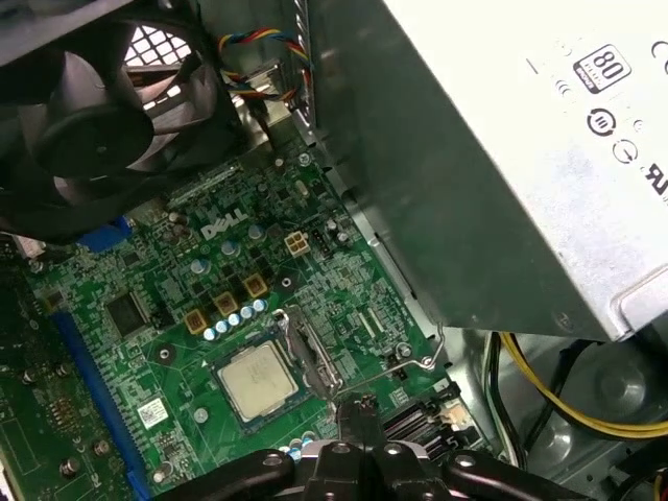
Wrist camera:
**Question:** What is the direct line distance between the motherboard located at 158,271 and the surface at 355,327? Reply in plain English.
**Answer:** roughly 4.5in

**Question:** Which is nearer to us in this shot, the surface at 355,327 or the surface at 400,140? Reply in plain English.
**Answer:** The surface at 400,140 is in front.

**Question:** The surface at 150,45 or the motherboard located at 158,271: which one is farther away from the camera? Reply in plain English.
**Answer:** The farther one is the motherboard located at 158,271.

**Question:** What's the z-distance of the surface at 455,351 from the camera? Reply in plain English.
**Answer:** The camera is 9.2in from the surface at 455,351.

